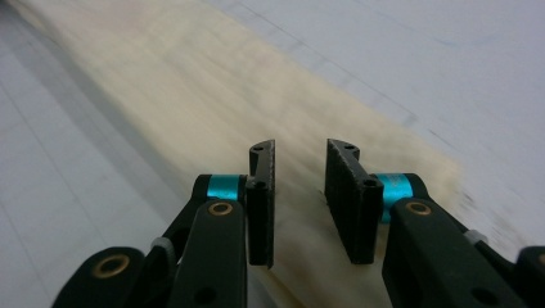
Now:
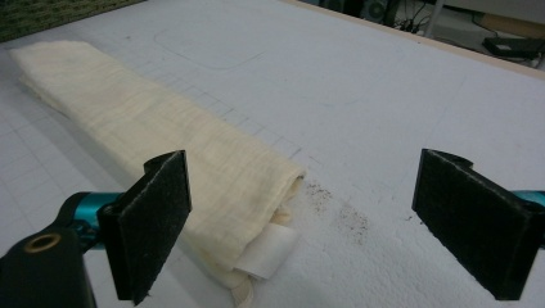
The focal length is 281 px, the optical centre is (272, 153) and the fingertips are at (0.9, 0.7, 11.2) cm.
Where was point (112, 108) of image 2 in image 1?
[128, 37]
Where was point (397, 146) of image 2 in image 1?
out of view
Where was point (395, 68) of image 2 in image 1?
out of view
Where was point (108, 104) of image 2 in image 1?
[122, 29]
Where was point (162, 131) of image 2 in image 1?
[211, 85]
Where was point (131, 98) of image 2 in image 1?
[156, 19]
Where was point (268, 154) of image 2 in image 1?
[390, 134]
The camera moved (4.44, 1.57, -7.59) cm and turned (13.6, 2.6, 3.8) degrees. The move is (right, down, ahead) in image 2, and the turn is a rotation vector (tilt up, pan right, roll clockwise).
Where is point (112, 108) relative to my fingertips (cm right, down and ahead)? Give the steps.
Match in image 1: (128, 37)
Lens distortion: small
Corrected for the turn = (128, 37) rotated by (-13.6, -2.6, -3.8) degrees = (116, 117)
Shift in y = 117 - 108 = 9 px, too small to triangulate
Depth: about 22.2 cm
Right of the camera: about -12.8 cm
Down from the camera: about -3.6 cm
From the fingertips = (right, down, depth) - fingertips = (-12.8, -3.6, 22.2) - (0.9, 0.7, 11.2) = (-13.7, -4.3, 11.0) cm
Is that point where the fingertips would close? no
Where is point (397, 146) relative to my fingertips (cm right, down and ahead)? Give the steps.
Match in image 1: out of view, so can't triangulate
Depth: about 22.7 cm
Right of the camera = (x - centre x) * depth / focal length = (397 - 272) * 22.7 / 281 = 10.1 cm
Down from the camera = (y - centre y) * depth / focal length = (146 - 153) * 22.7 / 281 = -0.6 cm
From the fingertips = (right, down, depth) - fingertips = (10.1, -0.6, 22.7) - (0.9, 0.7, 11.2) = (9.2, -1.3, 11.5) cm
Is that point where the fingertips would close? no
